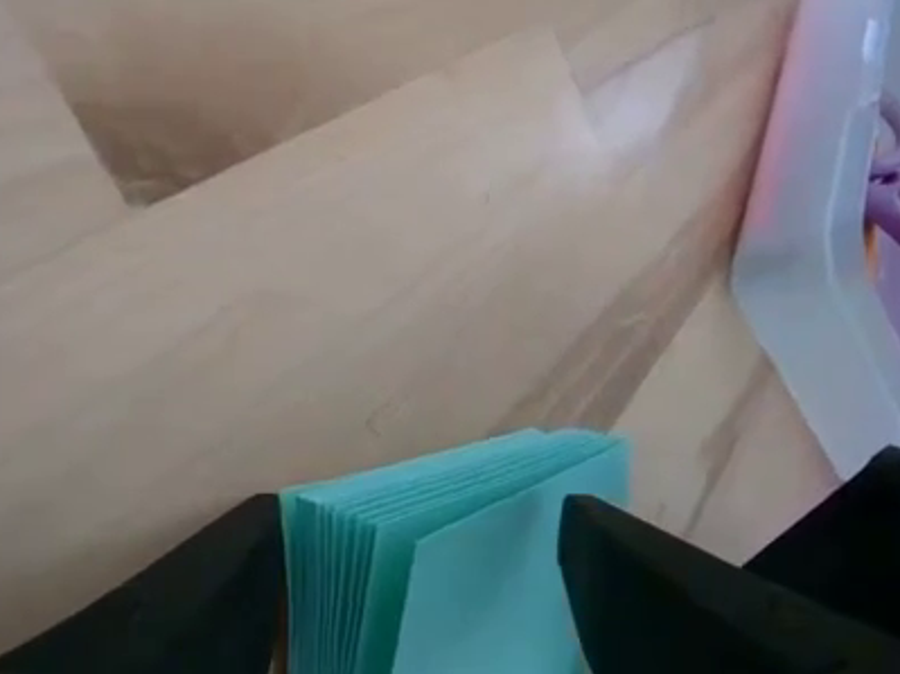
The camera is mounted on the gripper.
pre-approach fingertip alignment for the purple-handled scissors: right 22.4 centimetres, up 2.7 centimetres
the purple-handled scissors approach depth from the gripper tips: 22.5 centimetres
